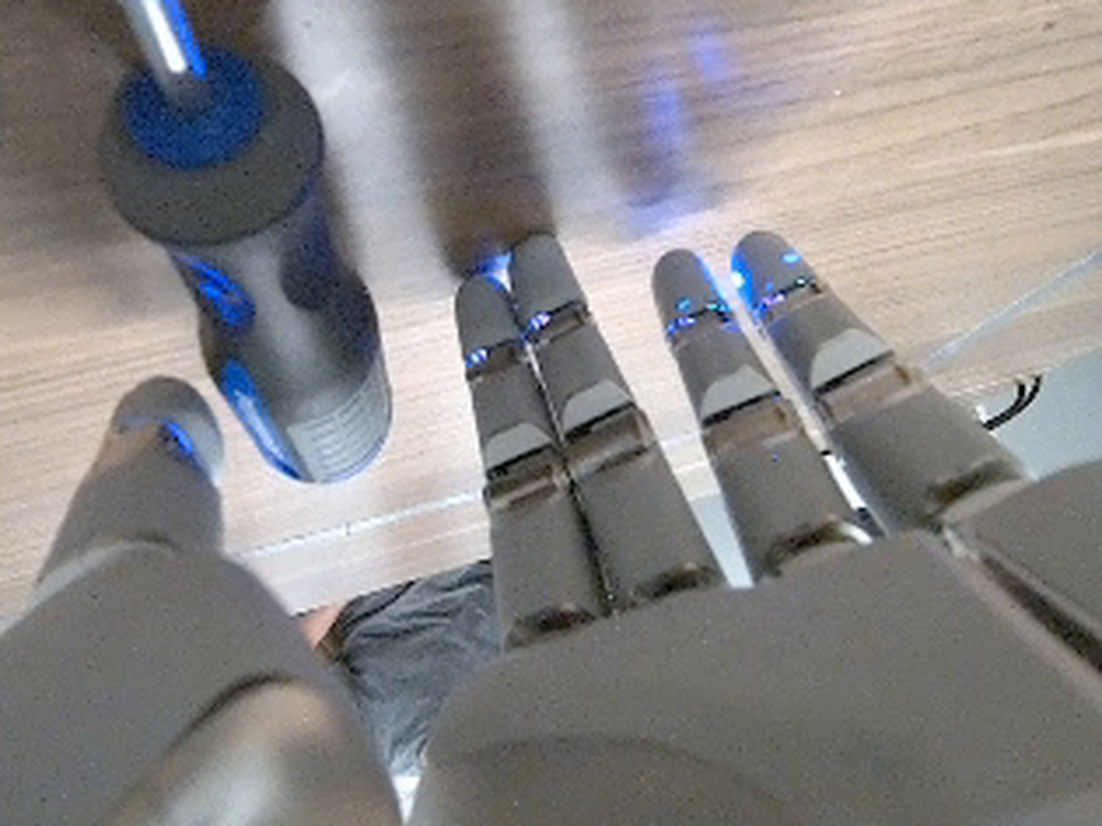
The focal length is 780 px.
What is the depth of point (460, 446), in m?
0.315
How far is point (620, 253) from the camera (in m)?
0.202
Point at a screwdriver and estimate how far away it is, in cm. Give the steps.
Position in the image: (211, 141)
Edge pixels: (109, 119), (281, 69)
Apparent size = √((281 - 109)² + (119 - 69)²) = 179 px
Physical size ≈ 2.2 cm
Depth = focal length · physical size / apparent size = 780 · 2.2 / 179 = 9.6 cm
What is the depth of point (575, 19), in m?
0.123
